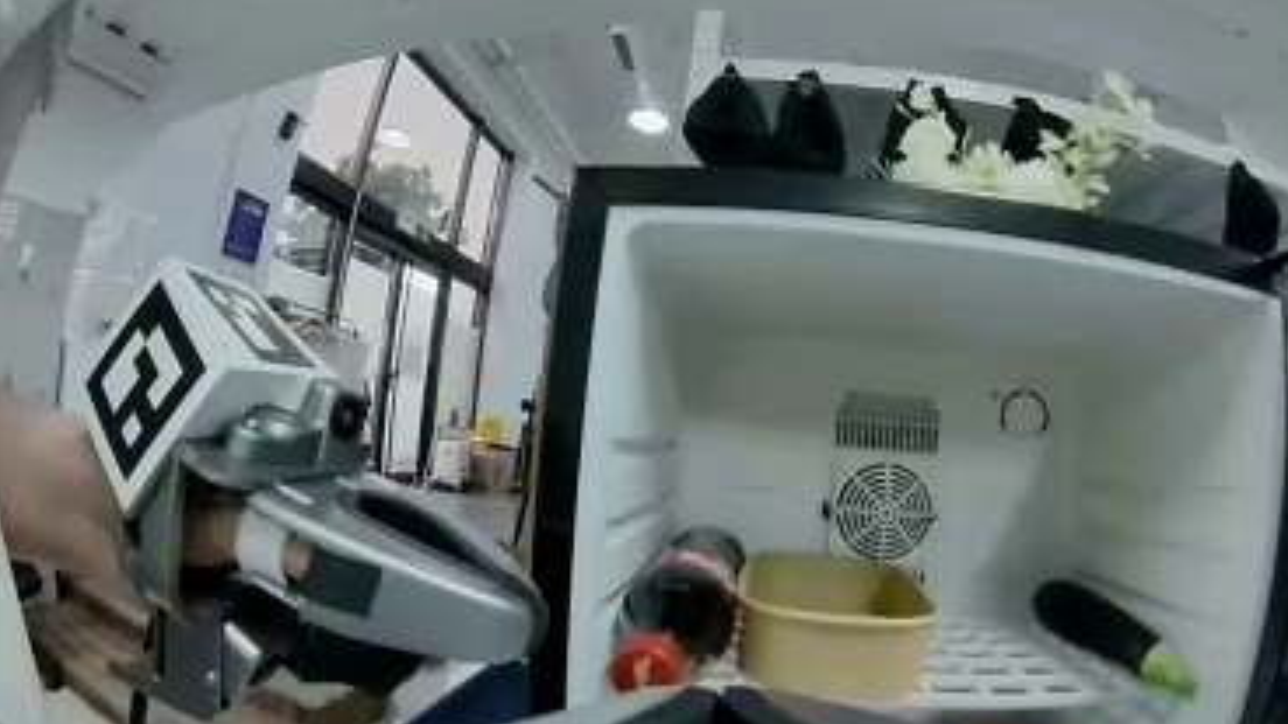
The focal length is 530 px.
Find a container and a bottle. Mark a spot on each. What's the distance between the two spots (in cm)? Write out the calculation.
Container: at (831, 627), depth ~ 25.6 cm
Bottle: at (684, 596), depth ~ 25.9 cm
Offset across the image ~ 7.6 cm
Depth offset = 25.9 - 25.6 = 0.3 cm
Straight-line distance = sqrt(offset across the image**2 + depth offset**2) = sqrt(7.6**2 + 0.3**2) = 7.6 cm
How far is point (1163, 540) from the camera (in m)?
0.29
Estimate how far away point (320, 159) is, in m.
3.34
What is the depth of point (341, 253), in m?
3.80
